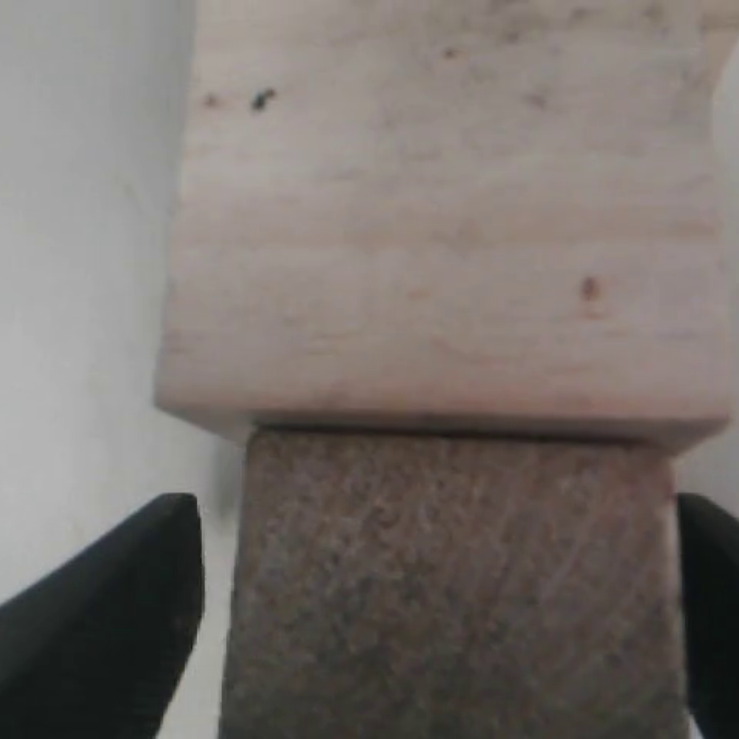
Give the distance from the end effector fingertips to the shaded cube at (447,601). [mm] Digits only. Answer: 50
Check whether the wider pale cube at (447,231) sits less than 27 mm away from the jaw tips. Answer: No.
